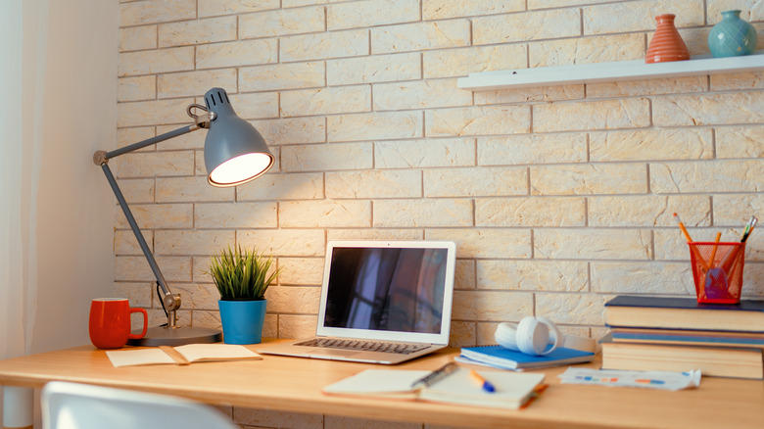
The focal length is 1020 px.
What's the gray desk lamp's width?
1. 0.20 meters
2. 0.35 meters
2
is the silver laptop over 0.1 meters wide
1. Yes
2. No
1
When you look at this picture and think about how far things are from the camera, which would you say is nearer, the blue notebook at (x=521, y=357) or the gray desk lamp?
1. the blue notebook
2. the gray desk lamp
1
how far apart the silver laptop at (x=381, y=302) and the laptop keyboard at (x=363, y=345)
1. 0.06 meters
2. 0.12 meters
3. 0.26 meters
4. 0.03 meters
2
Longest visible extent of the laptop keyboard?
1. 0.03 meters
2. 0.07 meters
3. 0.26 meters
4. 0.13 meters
3
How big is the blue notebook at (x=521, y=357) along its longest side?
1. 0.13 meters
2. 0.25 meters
2
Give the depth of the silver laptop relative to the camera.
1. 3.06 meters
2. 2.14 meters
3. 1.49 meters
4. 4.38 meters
2
